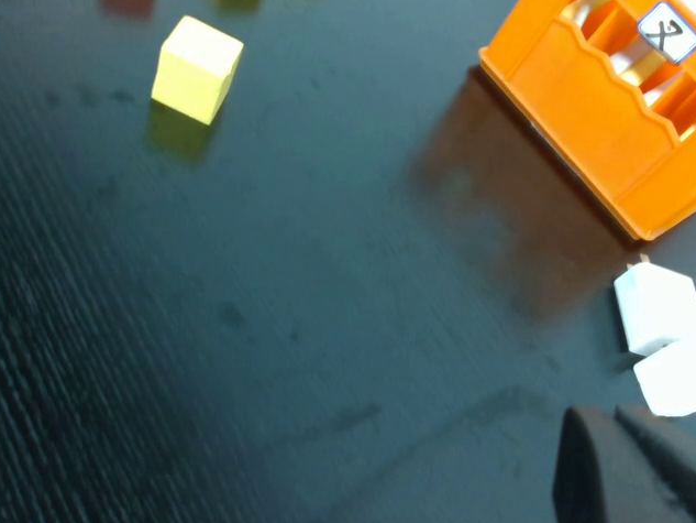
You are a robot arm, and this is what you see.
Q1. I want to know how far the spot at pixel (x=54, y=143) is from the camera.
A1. 33.1 centimeters

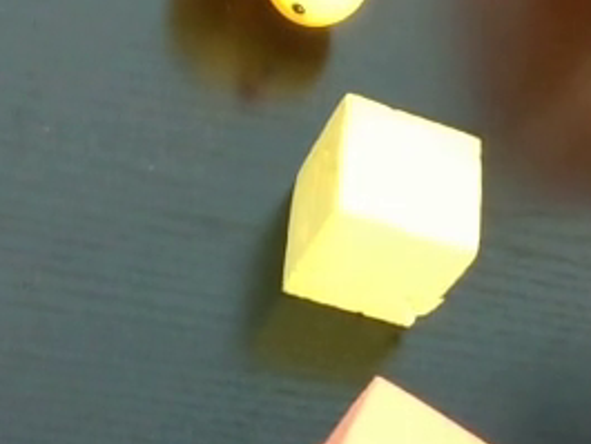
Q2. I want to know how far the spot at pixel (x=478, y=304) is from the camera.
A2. 35.7 centimeters

